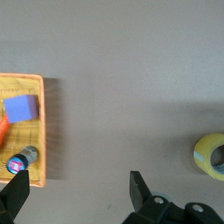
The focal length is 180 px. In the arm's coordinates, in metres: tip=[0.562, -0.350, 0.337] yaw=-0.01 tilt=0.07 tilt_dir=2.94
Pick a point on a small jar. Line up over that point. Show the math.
Small jar: at (21, 161)
Spot straight below the gripper: (95, 127)
Gap right in the image ≈ -0.172 m
Gap up in the image ≈ -0.067 m
Image right, in the arm's axes = (cos(yaw), sin(yaw)) = (cos(-0.01), sin(-0.01)) = (1.000, -0.010)
Image up, in the arm's axes = (-sin(yaw), cos(yaw)) = (0.010, 1.000)
Move = gap right × image right + gap up × image up = -0.172 × (1.000, -0.010) + (-0.067) × (0.010, 1.000) = (-0.173, -0.065) m
Goal = tip + move = (0.562, -0.350) + (-0.173, -0.065) = (0.389, -0.415) m
Length of the move = √((-0.173)² + (-0.065)²) = 0.185 m
Lined up before moving (within 0.02 m)? 0.185 ≥ 0.02, so no
